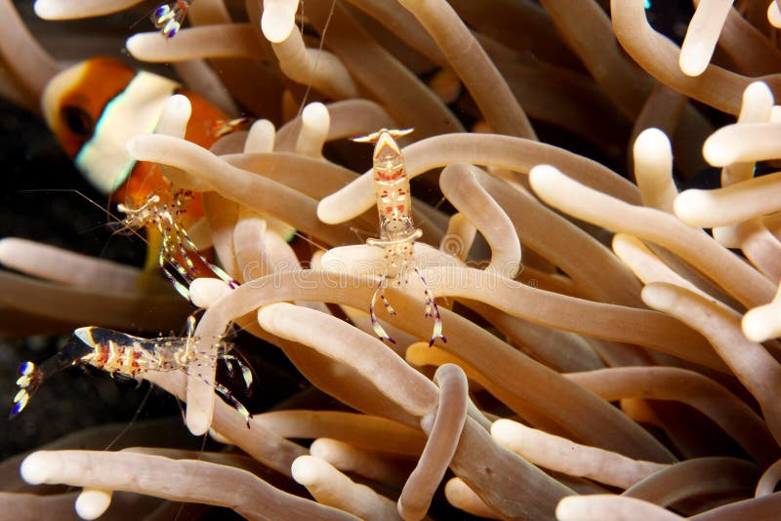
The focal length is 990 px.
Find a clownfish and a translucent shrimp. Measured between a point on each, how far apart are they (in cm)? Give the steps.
Clownfish: pixel (114, 120), depth ≈ 11.9 cm
Translucent shrimp: pixel (127, 361), depth ≈ 9.9 cm
Difference across the image ≈ 2.8 cm
Depth difference = 11.9 − 9.9 = 2.0 cm
Straight-line distance = √(difference across the image² + depth difference²) = √(2.8² + 2.0²) = 3.4 cm
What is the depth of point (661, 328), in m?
0.09
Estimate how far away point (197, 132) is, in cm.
11.6
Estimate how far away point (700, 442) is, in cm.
9.4
